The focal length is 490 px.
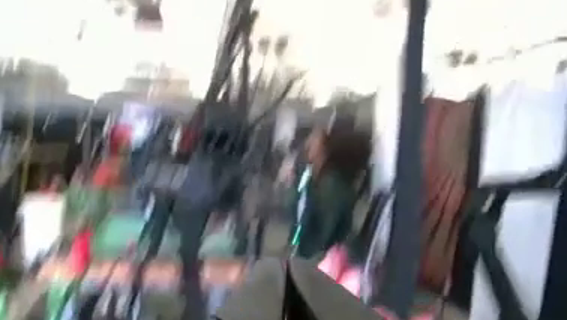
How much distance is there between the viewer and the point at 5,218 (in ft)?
15.57

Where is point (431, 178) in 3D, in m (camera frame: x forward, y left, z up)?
(3.928, -1.150, -0.150)

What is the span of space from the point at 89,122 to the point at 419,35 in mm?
4555

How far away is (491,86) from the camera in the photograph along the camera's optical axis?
128.25 inches

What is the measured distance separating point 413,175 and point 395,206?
6.1 centimetres

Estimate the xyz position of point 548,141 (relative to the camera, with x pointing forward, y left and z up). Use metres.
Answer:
(2.705, -1.397, 0.088)

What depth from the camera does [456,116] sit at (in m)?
3.67

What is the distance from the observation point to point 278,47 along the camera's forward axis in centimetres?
427.1

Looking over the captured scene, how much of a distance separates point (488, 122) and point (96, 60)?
11.988 feet

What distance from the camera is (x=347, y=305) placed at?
0.259 feet

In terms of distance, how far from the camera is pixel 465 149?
3.50 metres

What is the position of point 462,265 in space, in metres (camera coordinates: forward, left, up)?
(3.417, -1.231, -0.732)

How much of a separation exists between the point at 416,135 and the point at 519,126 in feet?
7.91

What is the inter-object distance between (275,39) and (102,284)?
291.2cm

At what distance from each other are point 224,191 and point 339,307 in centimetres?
50.7

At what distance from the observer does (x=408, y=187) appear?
851 millimetres

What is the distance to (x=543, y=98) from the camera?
2774 mm

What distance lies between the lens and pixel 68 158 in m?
4.82
